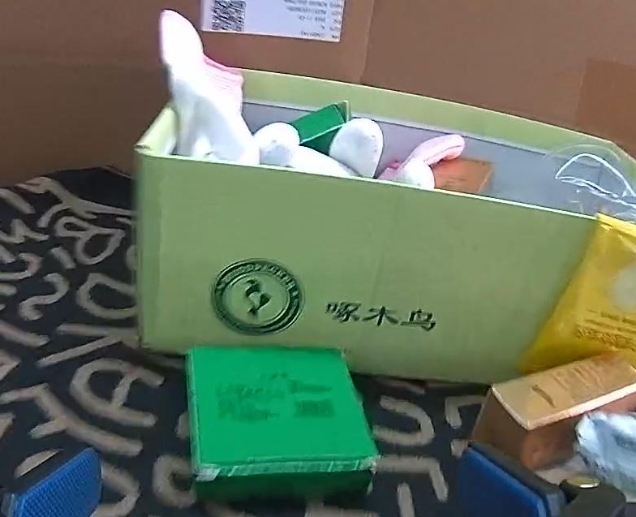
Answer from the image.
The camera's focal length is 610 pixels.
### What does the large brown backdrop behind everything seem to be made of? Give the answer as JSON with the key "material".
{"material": "cardboard"}

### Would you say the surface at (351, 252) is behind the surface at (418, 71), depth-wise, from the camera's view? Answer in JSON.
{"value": false}

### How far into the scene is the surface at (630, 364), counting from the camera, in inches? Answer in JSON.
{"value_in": 10}

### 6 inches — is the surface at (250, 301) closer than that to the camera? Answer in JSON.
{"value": false}

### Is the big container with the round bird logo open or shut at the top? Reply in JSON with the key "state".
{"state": "open"}

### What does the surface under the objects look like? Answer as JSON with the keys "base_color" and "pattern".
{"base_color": "black", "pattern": "light-coloured letters"}

